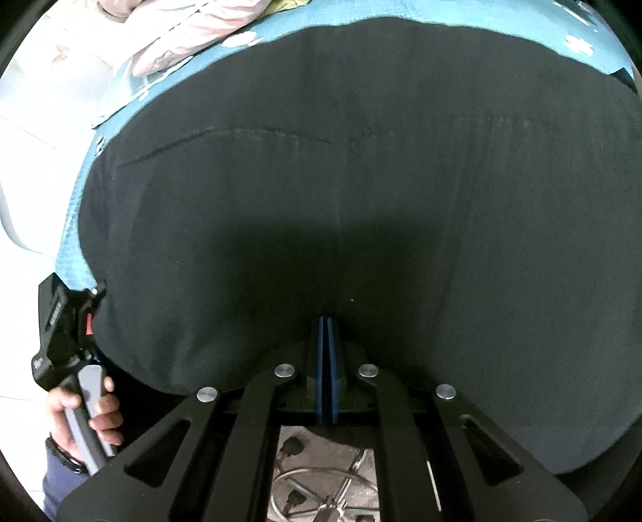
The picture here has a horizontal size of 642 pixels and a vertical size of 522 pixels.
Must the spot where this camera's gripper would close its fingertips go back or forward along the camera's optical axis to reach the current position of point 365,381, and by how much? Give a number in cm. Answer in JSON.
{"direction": "back", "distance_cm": 5.7}

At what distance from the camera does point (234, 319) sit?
0.122 meters

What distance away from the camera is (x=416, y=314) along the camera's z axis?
0.341 ft

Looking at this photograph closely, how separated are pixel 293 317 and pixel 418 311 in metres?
0.060

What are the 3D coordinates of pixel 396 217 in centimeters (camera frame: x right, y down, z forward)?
(3.5, -2.1, 11.0)

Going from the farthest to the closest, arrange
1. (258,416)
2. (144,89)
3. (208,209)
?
(144,89)
(208,209)
(258,416)

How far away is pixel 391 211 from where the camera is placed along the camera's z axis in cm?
11.1

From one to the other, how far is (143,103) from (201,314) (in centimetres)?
64.5

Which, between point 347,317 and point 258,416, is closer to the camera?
point 258,416

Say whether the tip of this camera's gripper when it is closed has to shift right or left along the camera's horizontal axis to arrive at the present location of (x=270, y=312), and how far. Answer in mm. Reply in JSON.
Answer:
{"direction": "left", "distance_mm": 26}

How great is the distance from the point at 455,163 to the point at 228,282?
0.133m

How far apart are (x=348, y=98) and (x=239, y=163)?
74 millimetres

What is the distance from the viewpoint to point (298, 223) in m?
0.121

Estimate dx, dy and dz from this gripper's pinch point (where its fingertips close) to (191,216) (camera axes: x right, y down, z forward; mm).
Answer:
(-78, -64, 2)

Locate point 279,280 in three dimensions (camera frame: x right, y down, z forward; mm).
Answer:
(-20, 9, 121)

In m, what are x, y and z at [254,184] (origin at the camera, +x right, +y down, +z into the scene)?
(-0.036, -0.042, 0.127)

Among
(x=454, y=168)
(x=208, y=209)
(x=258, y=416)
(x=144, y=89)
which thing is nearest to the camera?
(x=258, y=416)

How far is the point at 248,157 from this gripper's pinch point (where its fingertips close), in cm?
10.6

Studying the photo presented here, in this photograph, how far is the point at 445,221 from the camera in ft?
0.340

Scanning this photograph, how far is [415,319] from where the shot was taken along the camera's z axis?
10.4 centimetres

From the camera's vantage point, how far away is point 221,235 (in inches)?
4.98

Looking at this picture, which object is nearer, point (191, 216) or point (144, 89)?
point (191, 216)

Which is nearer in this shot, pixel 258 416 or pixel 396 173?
pixel 258 416

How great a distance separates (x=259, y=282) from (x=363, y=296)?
52 millimetres

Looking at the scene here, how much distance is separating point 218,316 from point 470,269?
5.12 inches

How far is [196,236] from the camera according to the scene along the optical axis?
0.129 meters

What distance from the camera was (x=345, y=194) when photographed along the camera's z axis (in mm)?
117
